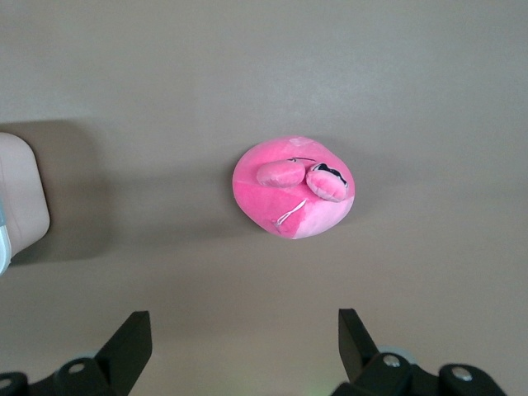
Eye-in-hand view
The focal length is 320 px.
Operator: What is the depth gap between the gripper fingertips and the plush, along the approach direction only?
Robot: Only counting the approach direction, the plush is forward of the fingertip plane by 26.1 cm.
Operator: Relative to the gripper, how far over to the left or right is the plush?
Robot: Measured sideways from the fingers, the position of the plush is 5.0 cm right.
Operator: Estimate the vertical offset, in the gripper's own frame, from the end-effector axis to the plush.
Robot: For the arm to point straight at the plush, its up/down shift in the gripper's own frame is 4.5 cm up.
